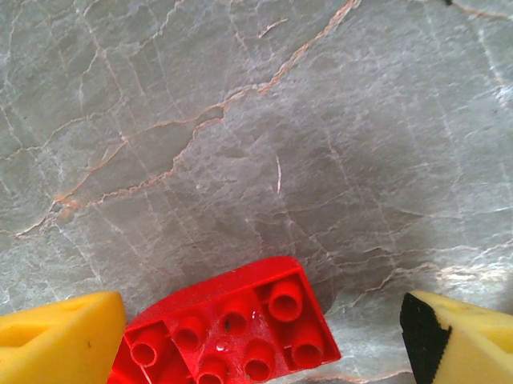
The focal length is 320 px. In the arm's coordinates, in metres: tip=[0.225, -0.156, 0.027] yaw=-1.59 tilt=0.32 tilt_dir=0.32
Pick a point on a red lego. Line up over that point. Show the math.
Red lego: at (233, 331)
Spot straight below the gripper: (256, 309)
Gap right in the image ≈ -0.007 m
Gap up in the image ≈ -0.007 m
Image right, in the arm's axes = (cos(yaw), sin(yaw)) = (cos(-1.59), sin(-1.59)) = (-0.019, -1.000)
Image up, in the arm's axes = (-sin(yaw), cos(yaw)) = (1.000, -0.019)
Move = gap right · image right + gap up · image up = -0.007 · (-0.019, -1.000) + (-0.007) · (1.000, -0.019) = (-0.007, 0.007) m
Target = tip + move = (0.225, -0.156) + (-0.007, 0.007) = (0.218, -0.149) m
Distance to move = √((-0.007)² + 0.007²) = 0.010 m
Lined up already (within 0.02 m)? 0.010 < 0.02, so yes
